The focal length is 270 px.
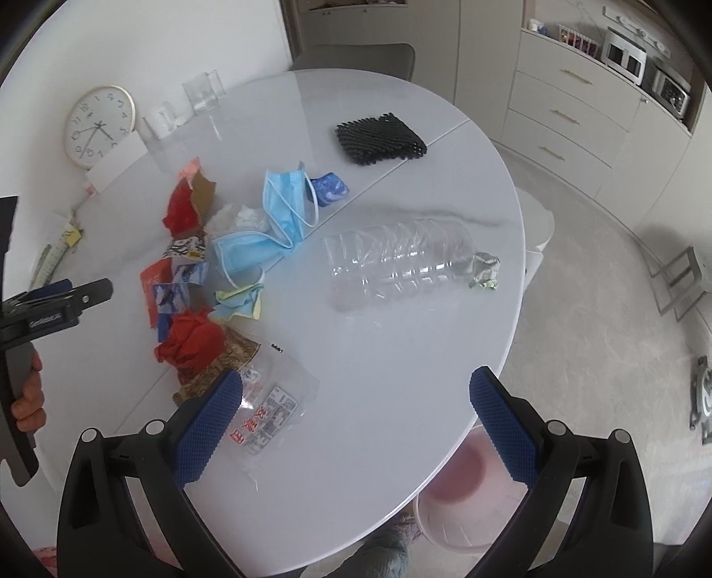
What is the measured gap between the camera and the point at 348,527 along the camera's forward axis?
15.5cm

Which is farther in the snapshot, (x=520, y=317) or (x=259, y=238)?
(x=520, y=317)

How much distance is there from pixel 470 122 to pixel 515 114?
1459 mm

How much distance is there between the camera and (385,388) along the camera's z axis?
0.209 m

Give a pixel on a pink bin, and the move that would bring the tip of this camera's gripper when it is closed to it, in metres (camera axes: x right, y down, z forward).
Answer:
[467,498], offset (0.250, 0.419, 0.317)

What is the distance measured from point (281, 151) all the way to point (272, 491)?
44.6 centimetres

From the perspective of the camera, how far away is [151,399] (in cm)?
21.4

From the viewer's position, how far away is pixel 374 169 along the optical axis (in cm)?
33.9

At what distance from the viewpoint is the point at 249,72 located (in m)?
0.676

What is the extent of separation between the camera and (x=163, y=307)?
224mm

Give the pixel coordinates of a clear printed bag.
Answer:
[271,404]

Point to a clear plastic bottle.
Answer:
(401, 262)

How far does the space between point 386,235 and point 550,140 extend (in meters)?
1.787

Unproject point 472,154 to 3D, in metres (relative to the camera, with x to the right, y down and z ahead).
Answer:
(0.178, -0.211, 0.348)

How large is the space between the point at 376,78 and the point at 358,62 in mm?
143

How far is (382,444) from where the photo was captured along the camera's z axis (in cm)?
18.8

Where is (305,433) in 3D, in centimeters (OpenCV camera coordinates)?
(-3.8, 11.1, 19.6)

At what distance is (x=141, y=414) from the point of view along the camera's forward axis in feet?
0.676

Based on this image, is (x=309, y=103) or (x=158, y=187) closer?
(x=158, y=187)

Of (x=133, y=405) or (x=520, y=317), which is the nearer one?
(x=133, y=405)
